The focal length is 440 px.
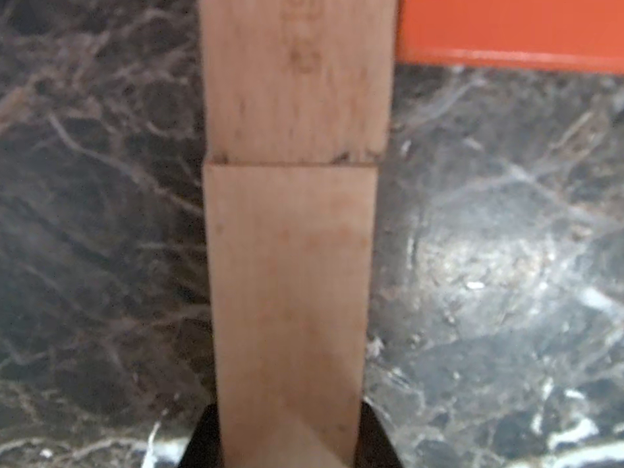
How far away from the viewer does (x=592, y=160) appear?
0.256 ft

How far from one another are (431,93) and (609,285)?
0.167ft

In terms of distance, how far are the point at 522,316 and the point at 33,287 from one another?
95mm

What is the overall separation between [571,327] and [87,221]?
0.095 meters

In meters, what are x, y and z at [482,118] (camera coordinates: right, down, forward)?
(0.028, -0.018, 0.074)

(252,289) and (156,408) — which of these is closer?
(252,289)

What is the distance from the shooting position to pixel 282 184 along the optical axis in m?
0.061

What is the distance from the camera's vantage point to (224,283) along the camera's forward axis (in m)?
0.069

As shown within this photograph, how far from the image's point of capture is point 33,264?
8.3cm

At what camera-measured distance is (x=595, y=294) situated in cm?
9.0

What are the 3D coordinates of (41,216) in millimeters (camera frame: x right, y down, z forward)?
(-49, -3, 78)

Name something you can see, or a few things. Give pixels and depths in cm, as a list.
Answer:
- plain tan block (294, 297): 7.0 cm

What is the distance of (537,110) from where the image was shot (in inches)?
2.90

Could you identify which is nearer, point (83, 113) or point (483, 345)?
point (83, 113)

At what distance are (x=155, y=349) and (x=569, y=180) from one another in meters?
0.084

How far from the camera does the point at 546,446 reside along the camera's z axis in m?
0.108

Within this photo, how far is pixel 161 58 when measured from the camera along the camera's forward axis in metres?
0.067
